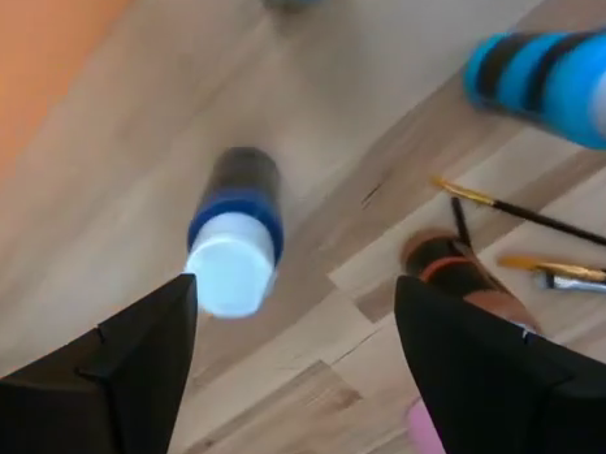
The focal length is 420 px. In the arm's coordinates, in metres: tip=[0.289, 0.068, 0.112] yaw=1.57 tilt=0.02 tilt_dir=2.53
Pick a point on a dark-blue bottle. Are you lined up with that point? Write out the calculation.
Dark-blue bottle: at (232, 234)
Going straight down, the gripper lands at: (287, 254)
Error right in the image ~ -0.017 m
Error up in the image ~ 0.012 m
Image right, in the arm's axes = (cos(yaw), sin(yaw)) = (cos(1.57), sin(1.57)) = (0.001, 1.000)
Image up, in the arm's axes = (-sin(yaw), cos(yaw)) = (-1.000, 0.001)
Move = error right * image right + error up * image up = -0.017 * (0.001, 1.000) + 0.012 * (-1.000, 0.001) = (-0.012, -0.017) m
Target = tip + move = (0.289, 0.068) + (-0.012, -0.017) = (0.277, 0.051) m
Length of the move = sqrt((-0.012)**2 + (-0.017)**2) = 0.021 m
Lined up (within 0.02 m)? 0.021 >= 0.02, so no
